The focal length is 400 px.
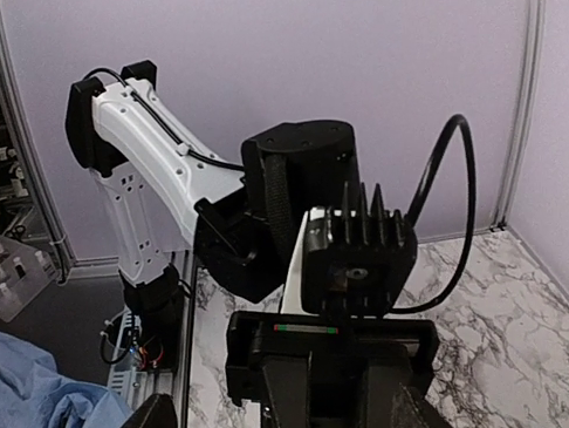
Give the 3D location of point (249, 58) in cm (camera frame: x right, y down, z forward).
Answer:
(-5.9, -26.9, 66.3)

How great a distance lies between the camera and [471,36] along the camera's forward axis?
2.254ft

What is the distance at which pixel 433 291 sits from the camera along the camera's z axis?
70.6 centimetres

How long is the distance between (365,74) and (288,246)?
56.3 centimetres

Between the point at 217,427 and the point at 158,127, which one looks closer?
the point at 158,127

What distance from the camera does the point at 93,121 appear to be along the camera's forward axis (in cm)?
37.7

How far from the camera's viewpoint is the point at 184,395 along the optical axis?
54.8 centimetres

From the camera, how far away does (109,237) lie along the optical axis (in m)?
0.81

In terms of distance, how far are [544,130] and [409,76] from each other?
327mm

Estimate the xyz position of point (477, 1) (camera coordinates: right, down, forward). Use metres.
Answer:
(0.376, -0.410, 0.649)

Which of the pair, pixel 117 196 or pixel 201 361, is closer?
pixel 117 196

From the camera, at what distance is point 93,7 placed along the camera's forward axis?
573 millimetres

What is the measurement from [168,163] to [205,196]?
4.9cm

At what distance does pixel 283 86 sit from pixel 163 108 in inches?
14.04

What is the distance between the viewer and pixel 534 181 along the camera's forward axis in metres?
0.78

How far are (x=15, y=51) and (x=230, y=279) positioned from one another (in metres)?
0.63

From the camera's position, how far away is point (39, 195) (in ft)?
2.37

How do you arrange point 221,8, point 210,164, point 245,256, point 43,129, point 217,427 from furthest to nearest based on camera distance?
point 43,129, point 221,8, point 217,427, point 210,164, point 245,256

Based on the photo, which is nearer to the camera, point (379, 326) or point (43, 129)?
point (379, 326)

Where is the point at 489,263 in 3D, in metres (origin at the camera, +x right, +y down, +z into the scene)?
(0.424, 0.102, 0.757)

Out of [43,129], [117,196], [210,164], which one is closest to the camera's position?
[210,164]

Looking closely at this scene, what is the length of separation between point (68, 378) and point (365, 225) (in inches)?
23.10

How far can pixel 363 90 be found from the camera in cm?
72.0
